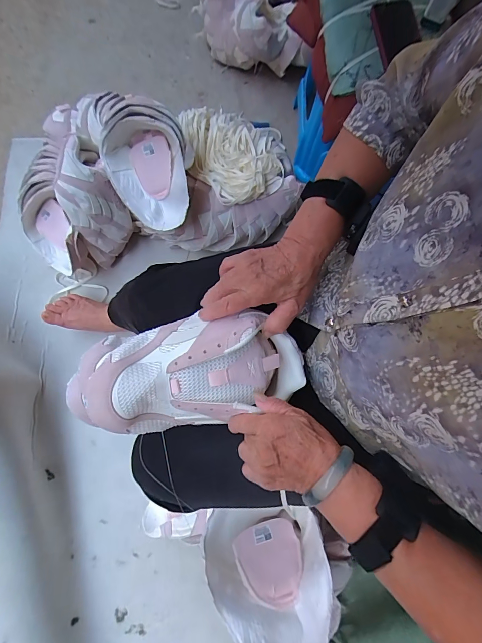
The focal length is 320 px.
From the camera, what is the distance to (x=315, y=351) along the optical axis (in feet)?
1.284

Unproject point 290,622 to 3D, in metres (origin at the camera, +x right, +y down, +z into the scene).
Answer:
(0.053, 0.319, 0.358)

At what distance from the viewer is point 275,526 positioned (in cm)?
48.3

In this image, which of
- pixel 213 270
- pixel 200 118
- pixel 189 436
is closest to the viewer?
pixel 189 436

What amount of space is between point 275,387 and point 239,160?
1.822 feet

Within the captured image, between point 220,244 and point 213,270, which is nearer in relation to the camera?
point 213,270

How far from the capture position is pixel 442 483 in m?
0.241

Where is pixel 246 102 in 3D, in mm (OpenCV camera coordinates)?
(17, -705, 1016)

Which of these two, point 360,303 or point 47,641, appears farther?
point 47,641

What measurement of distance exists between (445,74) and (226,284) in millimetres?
271

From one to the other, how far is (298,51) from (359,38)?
0.343 metres

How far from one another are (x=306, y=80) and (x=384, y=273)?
80.6 cm

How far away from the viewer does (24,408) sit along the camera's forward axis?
72.7 cm

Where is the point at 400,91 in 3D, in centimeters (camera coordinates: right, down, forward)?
(15.1, -21.8, 29.4)

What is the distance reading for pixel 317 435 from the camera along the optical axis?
31.8 cm

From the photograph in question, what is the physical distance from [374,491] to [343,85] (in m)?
0.714

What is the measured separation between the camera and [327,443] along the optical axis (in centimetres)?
31.3

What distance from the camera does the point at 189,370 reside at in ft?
1.138

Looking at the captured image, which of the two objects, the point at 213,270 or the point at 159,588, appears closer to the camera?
the point at 213,270

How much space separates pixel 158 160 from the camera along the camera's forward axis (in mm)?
674

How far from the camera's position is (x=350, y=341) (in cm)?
28.7

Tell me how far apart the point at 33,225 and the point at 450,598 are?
94.6 centimetres

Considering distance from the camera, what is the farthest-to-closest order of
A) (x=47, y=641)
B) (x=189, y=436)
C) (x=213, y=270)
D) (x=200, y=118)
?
(x=200, y=118)
(x=47, y=641)
(x=213, y=270)
(x=189, y=436)
